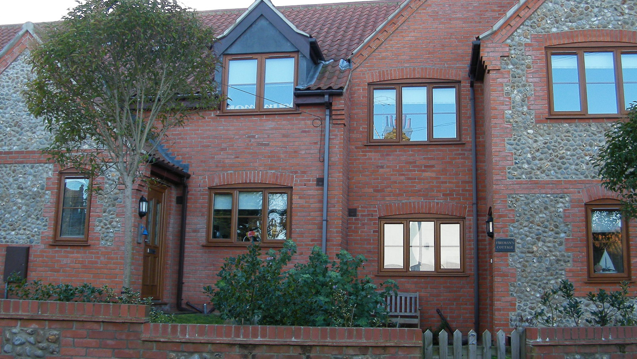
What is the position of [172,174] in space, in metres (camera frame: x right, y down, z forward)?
(-3.23, -0.12, 14.31)

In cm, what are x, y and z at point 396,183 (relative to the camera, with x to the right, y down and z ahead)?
(179, 10, 1464)

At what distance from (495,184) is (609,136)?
8.58 ft

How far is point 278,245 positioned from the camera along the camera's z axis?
46.8 ft

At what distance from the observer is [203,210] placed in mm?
14817

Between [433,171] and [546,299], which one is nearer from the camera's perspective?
[546,299]

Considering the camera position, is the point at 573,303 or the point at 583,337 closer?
the point at 583,337

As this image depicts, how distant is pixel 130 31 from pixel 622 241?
31.5 ft

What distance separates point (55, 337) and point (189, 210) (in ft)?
24.6

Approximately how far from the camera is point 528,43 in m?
12.8

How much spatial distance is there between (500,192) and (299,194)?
4399 millimetres

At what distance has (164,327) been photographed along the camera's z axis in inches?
287

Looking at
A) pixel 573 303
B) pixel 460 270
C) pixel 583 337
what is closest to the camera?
pixel 583 337

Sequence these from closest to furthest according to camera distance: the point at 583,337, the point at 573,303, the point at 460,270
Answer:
1. the point at 583,337
2. the point at 573,303
3. the point at 460,270

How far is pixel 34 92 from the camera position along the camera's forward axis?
9.93 meters

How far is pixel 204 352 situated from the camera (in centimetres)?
719

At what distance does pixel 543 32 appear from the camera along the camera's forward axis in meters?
12.8

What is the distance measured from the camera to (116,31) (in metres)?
9.32

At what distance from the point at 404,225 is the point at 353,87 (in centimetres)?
350

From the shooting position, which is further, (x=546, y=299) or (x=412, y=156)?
(x=412, y=156)

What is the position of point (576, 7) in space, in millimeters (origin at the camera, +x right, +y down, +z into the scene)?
(5257, -3499, 12799)

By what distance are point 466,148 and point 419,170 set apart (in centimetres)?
117

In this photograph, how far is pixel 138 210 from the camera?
13.3 meters
